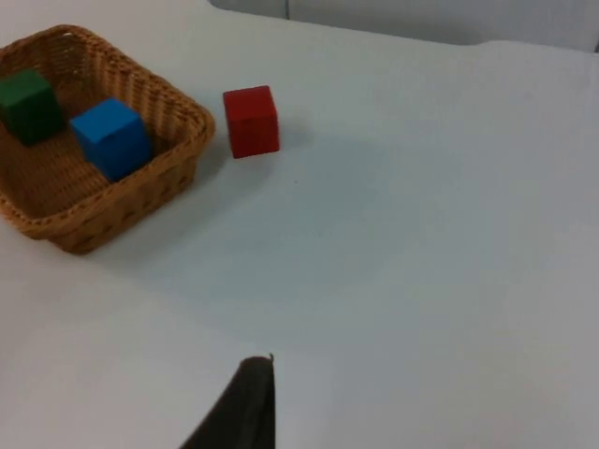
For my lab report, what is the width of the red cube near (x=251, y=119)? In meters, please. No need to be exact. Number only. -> 0.05
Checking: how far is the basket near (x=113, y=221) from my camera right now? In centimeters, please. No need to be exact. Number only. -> 50
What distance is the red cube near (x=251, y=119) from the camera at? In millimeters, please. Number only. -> 553
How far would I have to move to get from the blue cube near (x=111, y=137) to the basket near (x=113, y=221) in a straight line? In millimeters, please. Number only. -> 81
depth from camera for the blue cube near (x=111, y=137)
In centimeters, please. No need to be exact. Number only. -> 52
